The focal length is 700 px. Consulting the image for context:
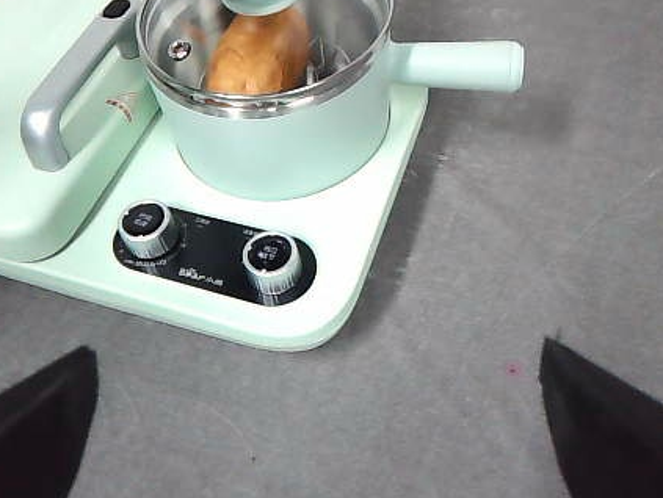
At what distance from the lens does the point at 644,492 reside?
9.3cm

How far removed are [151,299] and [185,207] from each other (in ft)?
0.23

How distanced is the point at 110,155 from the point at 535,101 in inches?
13.02

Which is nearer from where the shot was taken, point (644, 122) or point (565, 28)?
point (644, 122)

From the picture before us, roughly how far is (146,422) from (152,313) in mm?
66

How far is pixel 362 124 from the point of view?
44.0 centimetres

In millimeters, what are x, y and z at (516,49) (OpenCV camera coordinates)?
(112, -121, 422)

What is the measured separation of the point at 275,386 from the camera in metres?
0.45

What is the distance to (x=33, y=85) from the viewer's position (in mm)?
488

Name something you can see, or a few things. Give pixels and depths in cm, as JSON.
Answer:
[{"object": "potato", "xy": [260, 52], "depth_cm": 42.0}]

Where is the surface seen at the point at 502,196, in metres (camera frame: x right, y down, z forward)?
(0.124, -0.038, 0.513)

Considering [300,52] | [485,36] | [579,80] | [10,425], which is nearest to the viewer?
[10,425]

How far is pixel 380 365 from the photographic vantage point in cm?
44.9

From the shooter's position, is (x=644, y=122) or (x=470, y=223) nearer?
(x=470, y=223)

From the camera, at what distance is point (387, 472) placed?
412 mm

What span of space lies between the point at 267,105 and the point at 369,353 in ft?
0.56

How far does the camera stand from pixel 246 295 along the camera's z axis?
41.9 centimetres

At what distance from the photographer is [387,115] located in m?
0.48
